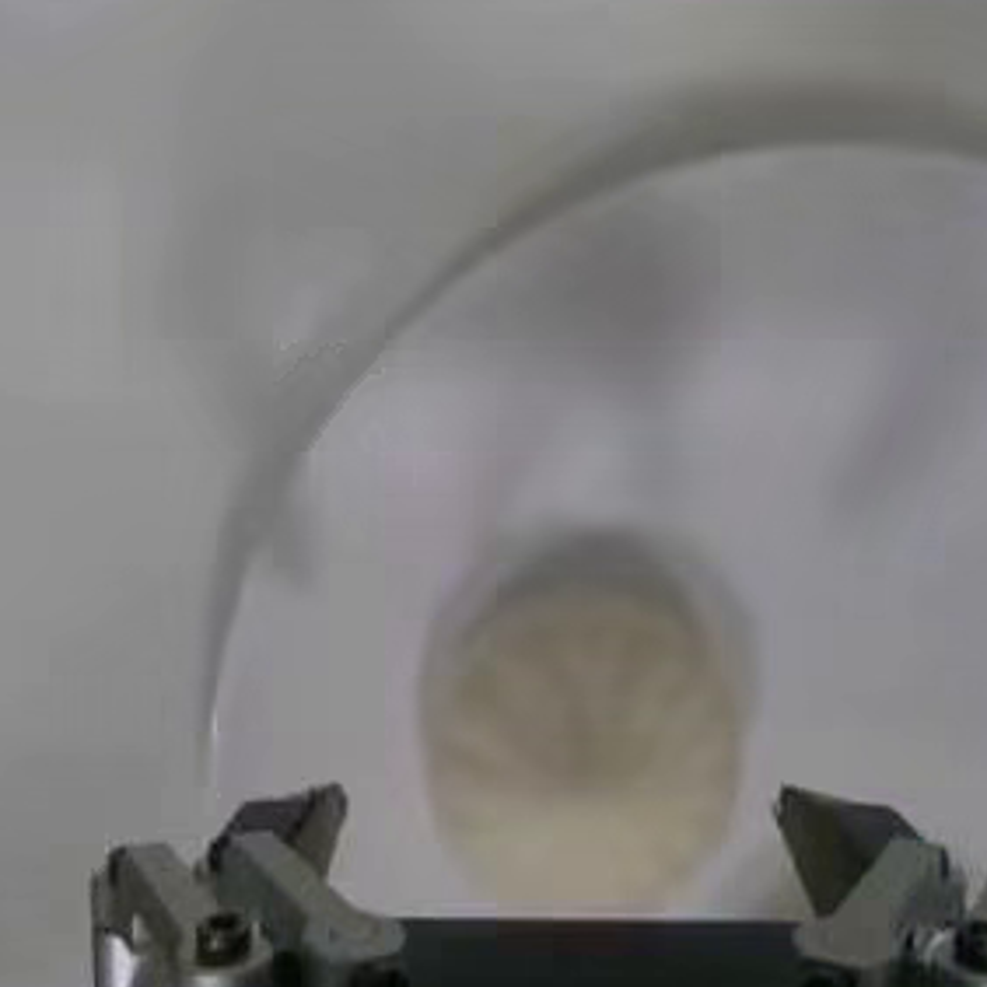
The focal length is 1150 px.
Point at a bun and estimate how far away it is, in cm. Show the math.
Location: (586, 715)
Opposite edges: (425, 747), (736, 747)
Apparent size = 736 − 425 = 311 px
Real size ≈ 8.2 cm
Depth = focal length × real size ÷ apparent size = 1150 × 8.2 ÷ 311 = 30.3 cm
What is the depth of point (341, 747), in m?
0.29
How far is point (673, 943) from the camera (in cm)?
15.8
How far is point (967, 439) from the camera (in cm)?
30.0
